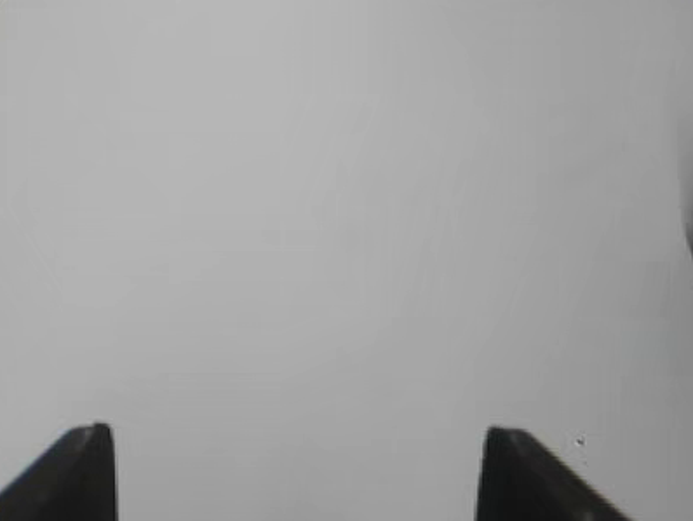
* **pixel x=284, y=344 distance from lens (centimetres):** 42.3
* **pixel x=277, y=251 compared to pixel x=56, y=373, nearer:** pixel x=56, y=373
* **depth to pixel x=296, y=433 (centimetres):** 39.1
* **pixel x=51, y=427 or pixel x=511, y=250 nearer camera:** pixel x=51, y=427
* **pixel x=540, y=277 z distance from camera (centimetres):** 47.2
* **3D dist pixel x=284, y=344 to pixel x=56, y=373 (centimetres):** 11.0
